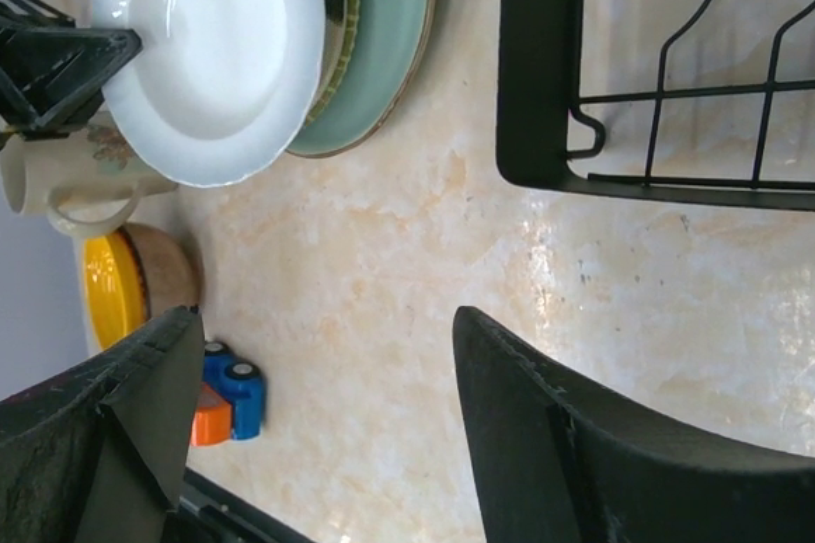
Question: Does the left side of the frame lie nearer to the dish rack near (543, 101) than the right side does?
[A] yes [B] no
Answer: B

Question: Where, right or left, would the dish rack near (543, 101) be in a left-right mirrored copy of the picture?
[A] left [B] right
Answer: A

